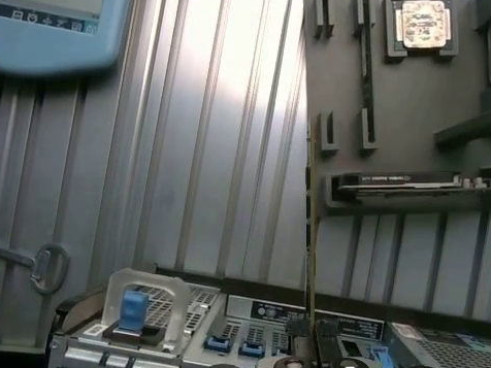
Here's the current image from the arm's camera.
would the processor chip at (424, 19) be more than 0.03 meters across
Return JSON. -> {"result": true}
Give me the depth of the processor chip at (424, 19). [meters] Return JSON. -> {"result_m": 0.364}
